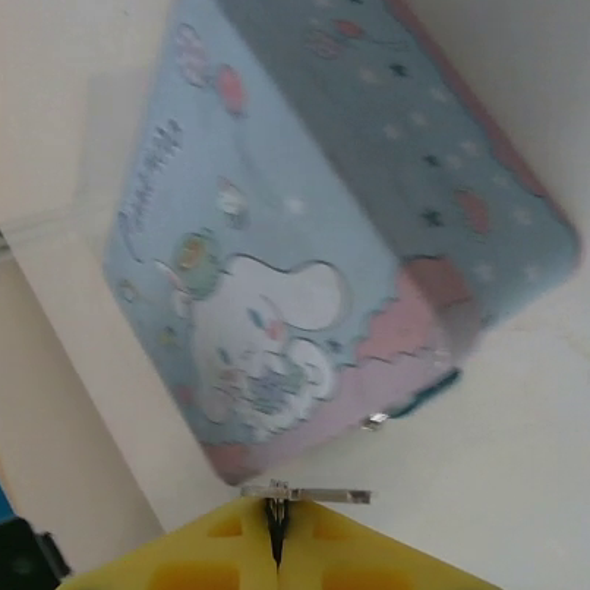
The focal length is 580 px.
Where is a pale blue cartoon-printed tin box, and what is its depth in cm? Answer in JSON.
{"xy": [306, 255], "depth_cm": 16.0}
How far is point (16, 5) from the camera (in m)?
0.44
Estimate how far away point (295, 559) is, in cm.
7.1
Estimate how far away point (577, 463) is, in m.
0.20
